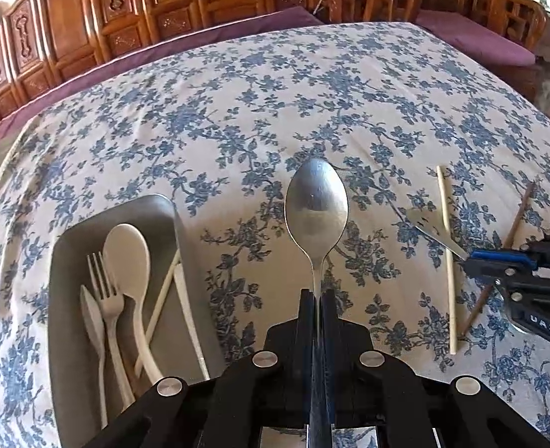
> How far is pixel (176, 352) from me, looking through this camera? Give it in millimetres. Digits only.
207
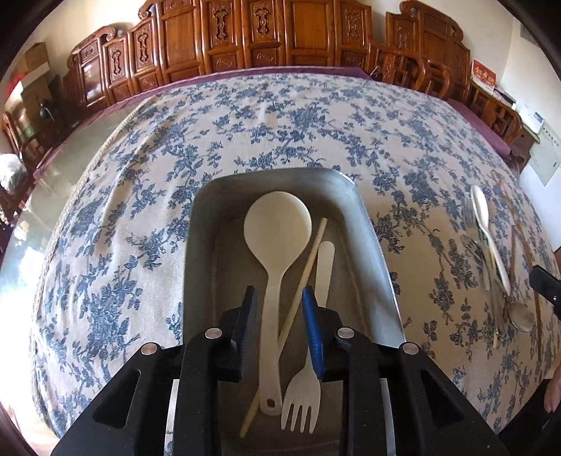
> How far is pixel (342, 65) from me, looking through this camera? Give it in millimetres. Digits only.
867
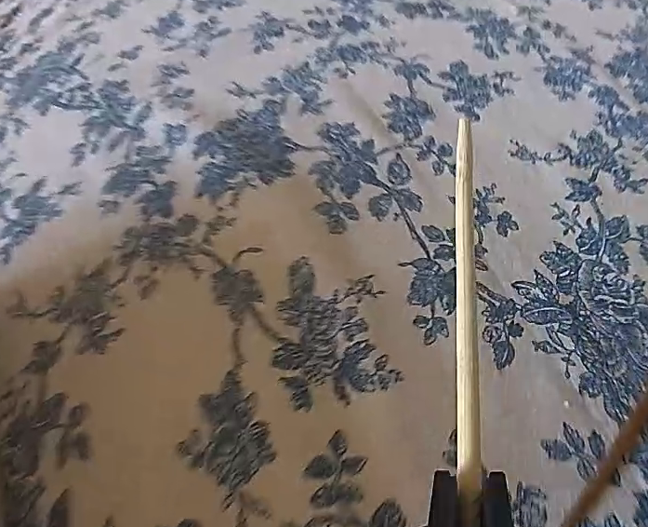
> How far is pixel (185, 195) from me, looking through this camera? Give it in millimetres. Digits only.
248
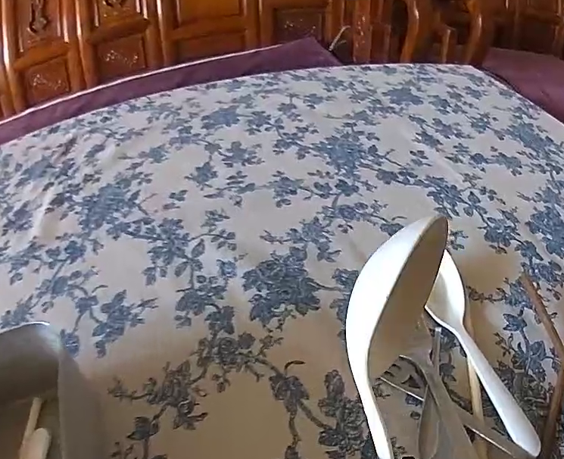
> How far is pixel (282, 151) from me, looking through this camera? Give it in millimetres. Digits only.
464
